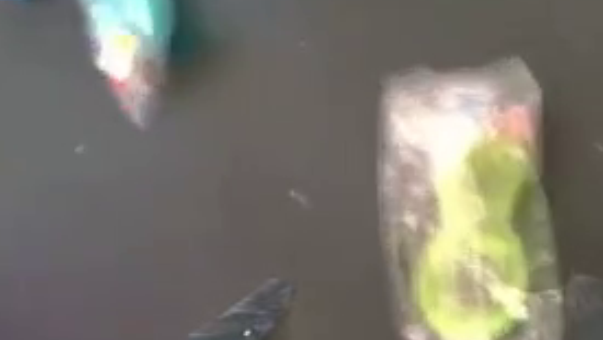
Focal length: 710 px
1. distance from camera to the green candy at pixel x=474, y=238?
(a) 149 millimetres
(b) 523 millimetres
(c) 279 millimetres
a
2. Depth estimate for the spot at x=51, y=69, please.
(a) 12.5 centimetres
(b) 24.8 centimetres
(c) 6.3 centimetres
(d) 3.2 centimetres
b
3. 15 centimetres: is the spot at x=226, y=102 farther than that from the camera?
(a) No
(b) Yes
b
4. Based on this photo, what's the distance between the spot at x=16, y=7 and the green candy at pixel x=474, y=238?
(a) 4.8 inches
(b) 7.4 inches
b
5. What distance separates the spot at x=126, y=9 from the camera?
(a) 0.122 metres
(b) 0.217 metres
b
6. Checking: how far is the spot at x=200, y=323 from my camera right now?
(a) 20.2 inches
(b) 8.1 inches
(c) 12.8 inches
b
